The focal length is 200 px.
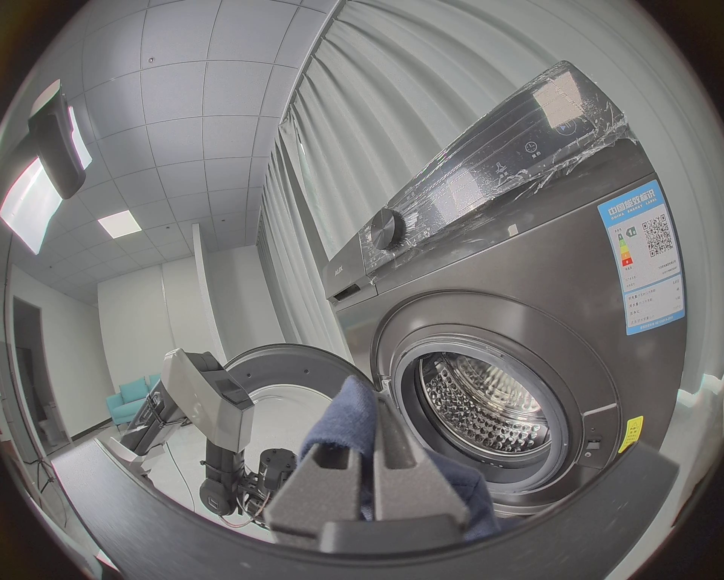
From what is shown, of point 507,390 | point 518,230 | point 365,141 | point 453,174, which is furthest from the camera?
point 365,141

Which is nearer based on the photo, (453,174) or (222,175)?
(453,174)

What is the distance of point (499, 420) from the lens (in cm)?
41.9

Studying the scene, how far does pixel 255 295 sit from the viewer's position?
3630mm

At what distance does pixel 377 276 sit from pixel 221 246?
4510 mm

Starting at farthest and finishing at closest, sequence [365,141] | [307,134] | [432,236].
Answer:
[307,134] > [365,141] > [432,236]

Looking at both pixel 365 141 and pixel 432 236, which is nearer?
pixel 432 236

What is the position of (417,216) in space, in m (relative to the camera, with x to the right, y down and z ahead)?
(0.067, -0.090, 0.225)

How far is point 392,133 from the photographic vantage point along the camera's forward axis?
0.789m

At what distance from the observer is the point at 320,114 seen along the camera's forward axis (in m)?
1.134

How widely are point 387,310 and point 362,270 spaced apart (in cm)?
8.3

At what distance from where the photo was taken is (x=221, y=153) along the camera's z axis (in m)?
1.691

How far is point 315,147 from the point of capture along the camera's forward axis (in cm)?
127.7

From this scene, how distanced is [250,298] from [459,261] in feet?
13.505

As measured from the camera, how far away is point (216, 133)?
55.49 inches

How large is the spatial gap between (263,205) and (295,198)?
1585mm

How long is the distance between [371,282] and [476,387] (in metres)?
0.481

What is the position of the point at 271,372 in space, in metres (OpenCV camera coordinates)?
(-0.189, 0.171, 0.365)

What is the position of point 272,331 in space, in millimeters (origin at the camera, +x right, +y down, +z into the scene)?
(-1769, 808, 3583)

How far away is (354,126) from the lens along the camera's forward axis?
0.936 meters

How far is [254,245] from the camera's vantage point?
3973mm

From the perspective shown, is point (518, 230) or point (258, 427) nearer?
point (518, 230)

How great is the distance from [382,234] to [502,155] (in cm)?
17.4
